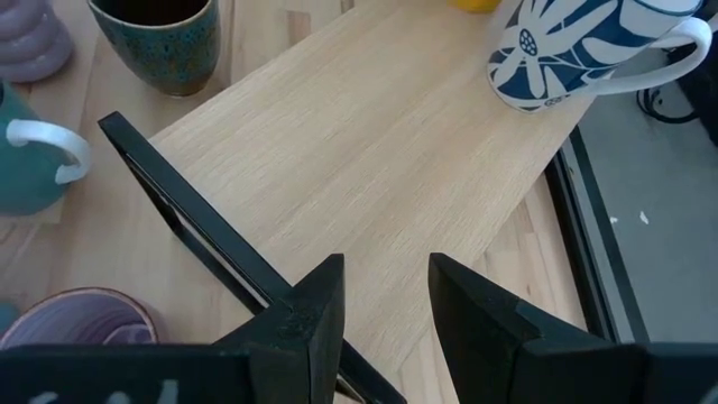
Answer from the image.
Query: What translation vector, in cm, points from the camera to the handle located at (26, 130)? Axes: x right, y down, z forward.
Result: (-22.2, -5.0, 24.3)
